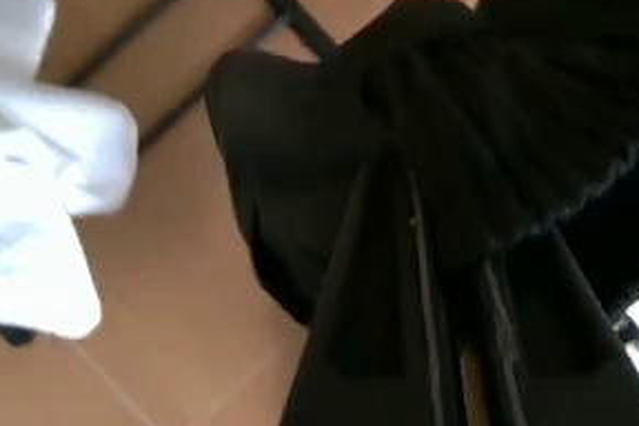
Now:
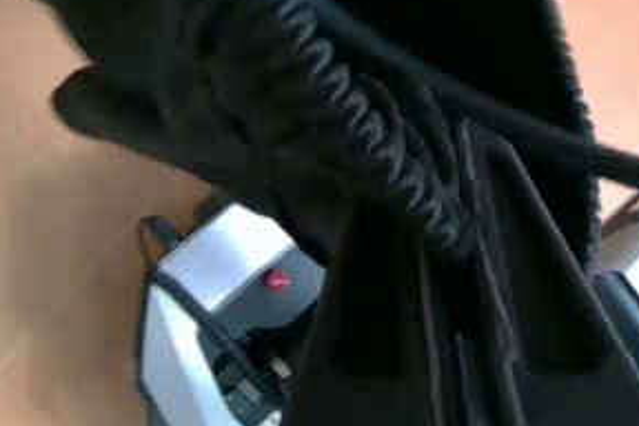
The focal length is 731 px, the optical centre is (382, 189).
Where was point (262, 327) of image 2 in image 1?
hidden
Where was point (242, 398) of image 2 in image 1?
out of view
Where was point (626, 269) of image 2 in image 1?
out of view
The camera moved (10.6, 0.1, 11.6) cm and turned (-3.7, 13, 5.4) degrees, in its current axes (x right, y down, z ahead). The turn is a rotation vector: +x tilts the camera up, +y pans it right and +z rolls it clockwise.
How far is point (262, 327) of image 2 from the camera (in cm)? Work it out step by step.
Same point in image 1: hidden, so can't triangulate
Depth ~ 104.5 cm
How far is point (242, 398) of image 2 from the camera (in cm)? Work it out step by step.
Same point in image 1: out of view, so can't triangulate
Depth ~ 102.0 cm
